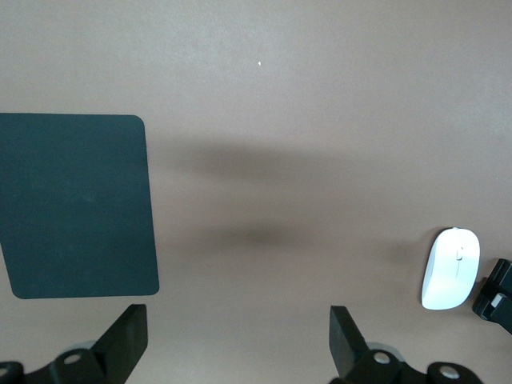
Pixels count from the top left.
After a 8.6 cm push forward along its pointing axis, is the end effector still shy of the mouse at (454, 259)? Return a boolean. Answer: True
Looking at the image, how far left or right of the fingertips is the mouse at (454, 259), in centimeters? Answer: Right by 24.0 cm
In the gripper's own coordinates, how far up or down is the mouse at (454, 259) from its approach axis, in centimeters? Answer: Down by 3.0 cm
